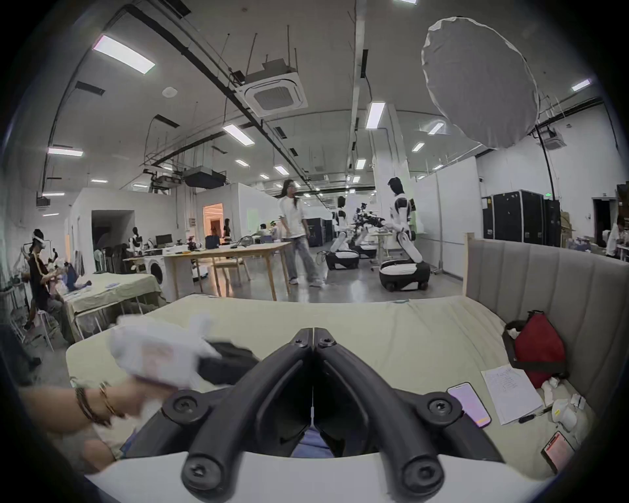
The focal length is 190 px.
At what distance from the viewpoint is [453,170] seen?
6.981ft

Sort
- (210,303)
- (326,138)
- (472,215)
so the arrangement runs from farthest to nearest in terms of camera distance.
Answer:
(326,138) > (472,215) > (210,303)

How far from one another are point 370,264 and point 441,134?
6.90 meters

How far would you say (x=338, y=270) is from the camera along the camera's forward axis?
389.1 centimetres

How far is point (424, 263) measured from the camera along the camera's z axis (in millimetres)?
2235

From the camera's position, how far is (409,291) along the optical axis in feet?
7.29

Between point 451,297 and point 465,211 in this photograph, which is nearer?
point 451,297

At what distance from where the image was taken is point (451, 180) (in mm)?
2239

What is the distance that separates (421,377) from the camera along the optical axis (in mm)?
400

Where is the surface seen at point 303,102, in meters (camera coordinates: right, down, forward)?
(-0.207, -2.752, 2.717)

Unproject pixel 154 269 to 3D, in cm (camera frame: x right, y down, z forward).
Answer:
(-248.1, 27.1, 216.1)

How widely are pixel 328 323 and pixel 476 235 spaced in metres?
2.42

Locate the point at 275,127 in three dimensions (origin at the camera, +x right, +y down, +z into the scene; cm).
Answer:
(-159.5, -498.2, 629.6)

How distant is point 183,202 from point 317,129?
6395 millimetres

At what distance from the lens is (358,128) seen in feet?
19.57

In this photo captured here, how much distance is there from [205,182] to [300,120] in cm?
435.7

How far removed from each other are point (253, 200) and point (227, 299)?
7420 millimetres

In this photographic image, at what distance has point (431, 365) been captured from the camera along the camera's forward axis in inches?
17.07

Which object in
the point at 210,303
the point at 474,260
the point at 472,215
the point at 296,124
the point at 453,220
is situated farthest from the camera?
the point at 296,124

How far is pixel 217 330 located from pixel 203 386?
42.1 cm

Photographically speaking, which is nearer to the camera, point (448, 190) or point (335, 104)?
point (448, 190)

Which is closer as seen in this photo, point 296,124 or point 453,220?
point 453,220

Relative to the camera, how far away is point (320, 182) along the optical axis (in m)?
9.02
